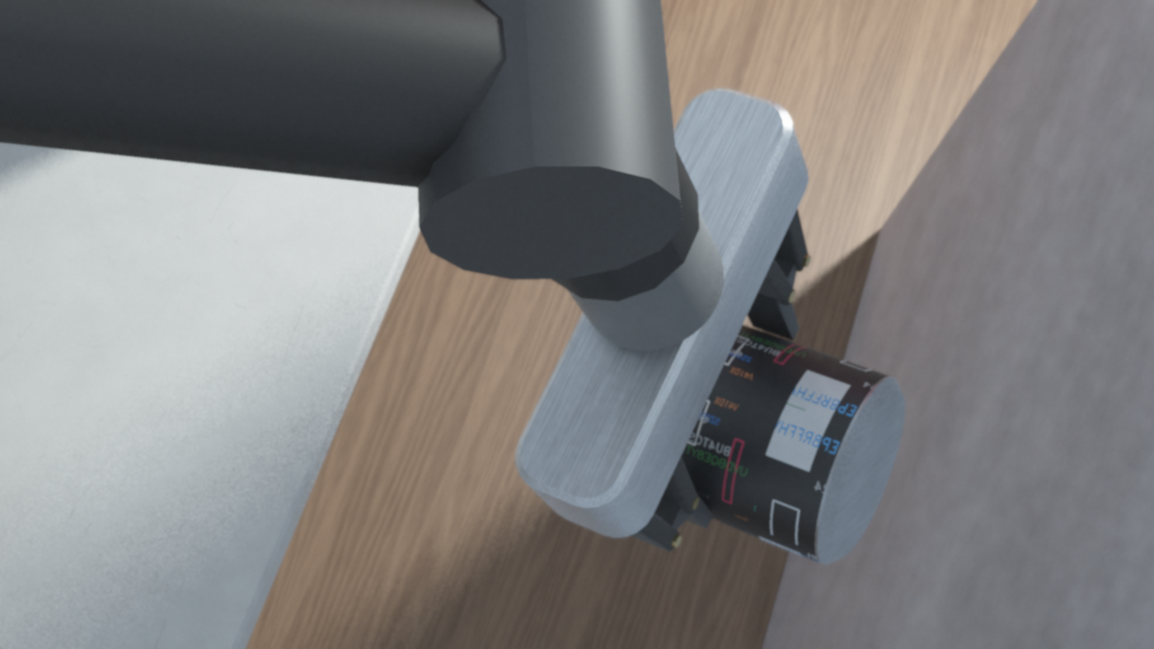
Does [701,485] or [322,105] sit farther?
[701,485]

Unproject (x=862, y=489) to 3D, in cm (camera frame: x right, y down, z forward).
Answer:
(10.5, 6.1, 60.9)

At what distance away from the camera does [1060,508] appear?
2.471 ft

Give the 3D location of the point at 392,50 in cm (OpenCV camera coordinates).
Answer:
(-4.2, -6.2, 37.3)

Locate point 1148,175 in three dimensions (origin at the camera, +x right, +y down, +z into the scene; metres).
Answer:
(0.277, -0.072, 0.799)

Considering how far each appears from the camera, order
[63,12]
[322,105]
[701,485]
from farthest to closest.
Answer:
[701,485] → [322,105] → [63,12]

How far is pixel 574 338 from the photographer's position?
51.8 centimetres

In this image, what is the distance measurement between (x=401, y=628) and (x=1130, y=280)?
0.772 m

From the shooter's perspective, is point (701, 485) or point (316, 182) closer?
point (701, 485)

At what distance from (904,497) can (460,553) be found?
45.9 cm

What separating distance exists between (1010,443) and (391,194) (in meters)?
0.351

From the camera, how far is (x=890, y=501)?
1110 mm

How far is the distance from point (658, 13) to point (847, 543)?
27.2cm

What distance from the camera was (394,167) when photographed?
15.26 inches

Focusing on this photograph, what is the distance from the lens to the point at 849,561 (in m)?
1.173

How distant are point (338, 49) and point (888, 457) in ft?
1.090

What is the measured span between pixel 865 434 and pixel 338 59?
28.5 cm

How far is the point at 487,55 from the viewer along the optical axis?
383 mm

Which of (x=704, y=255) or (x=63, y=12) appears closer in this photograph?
(x=63, y=12)

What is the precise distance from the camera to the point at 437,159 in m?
0.388

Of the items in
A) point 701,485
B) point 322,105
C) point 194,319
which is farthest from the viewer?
point 194,319

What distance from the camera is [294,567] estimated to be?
4.517 feet

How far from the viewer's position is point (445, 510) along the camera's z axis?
1.412m
